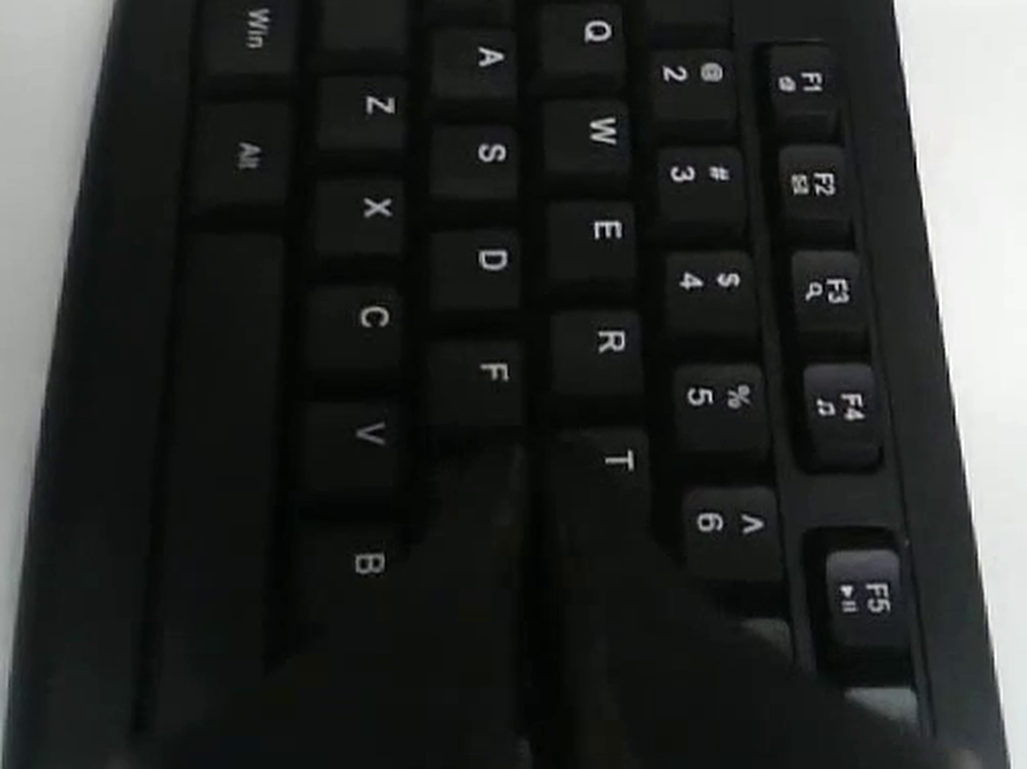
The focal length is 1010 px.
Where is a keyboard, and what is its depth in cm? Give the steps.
Pixel: (479, 148)
Edge pixels: (58, 337), (935, 314)
Size in the image = sqrt((935 - 58)**2 + (337 - 314)**2) = 877 px
True size ~ 14.4 cm
Depth = focal length * true size / size in the image = 1010 * 14.4 / 877 = 16.6 cm
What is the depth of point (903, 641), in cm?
14.9
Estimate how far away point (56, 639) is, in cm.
15.0
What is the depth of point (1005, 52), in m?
0.204
